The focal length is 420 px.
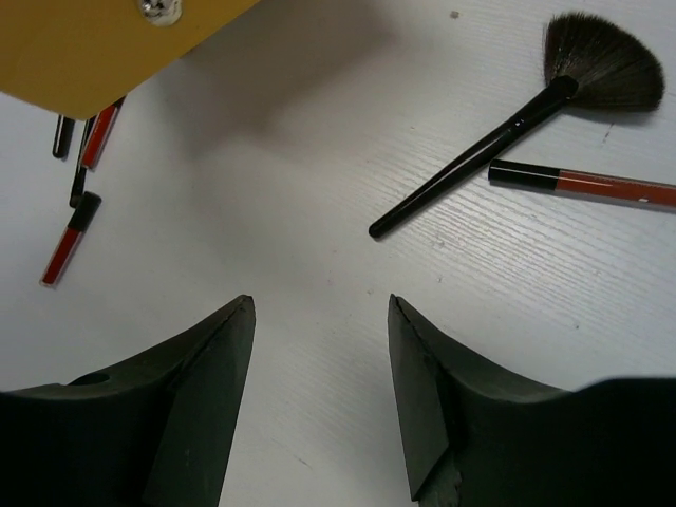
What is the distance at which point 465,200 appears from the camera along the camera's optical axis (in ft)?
0.87

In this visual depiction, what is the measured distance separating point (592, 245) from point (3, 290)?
1.784 feet

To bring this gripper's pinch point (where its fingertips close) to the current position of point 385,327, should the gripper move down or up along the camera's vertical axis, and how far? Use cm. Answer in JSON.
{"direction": "down", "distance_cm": 2.9}

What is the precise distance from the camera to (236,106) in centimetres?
34.2

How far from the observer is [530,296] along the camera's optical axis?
0.803 feet

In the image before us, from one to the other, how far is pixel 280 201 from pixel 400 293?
0.12 metres

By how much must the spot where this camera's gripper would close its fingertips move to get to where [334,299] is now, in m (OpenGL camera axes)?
(0.003, -0.011, -0.143)

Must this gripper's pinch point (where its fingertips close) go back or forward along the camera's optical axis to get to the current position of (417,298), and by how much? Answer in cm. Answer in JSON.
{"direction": "forward", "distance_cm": 12.1}

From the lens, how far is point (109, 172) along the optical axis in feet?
1.29

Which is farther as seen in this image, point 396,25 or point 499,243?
point 396,25

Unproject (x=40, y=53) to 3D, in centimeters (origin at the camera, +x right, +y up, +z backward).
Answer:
(-15.3, 10.6, -21.0)

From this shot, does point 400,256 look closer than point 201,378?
No

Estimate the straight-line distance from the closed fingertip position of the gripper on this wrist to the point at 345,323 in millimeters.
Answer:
141

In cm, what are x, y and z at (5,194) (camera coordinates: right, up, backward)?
(-36.7, 7.2, -45.2)

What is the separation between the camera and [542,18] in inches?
10.12

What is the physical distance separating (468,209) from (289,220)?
129 mm

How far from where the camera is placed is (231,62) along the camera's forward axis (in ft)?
1.14

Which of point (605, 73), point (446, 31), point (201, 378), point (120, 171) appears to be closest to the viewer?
point (201, 378)

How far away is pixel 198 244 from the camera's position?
34.4cm

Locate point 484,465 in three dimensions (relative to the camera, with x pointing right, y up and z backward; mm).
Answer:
(21, -30, -60)

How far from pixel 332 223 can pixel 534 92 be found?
15.5cm

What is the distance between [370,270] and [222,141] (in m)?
0.17

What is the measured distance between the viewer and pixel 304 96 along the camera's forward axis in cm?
31.8

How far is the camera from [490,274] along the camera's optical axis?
25.5 centimetres

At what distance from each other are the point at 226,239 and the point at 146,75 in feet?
0.43

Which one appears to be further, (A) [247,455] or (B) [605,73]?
(A) [247,455]

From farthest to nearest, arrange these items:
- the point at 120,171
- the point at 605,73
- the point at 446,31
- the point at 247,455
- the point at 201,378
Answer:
the point at 120,171, the point at 247,455, the point at 446,31, the point at 605,73, the point at 201,378
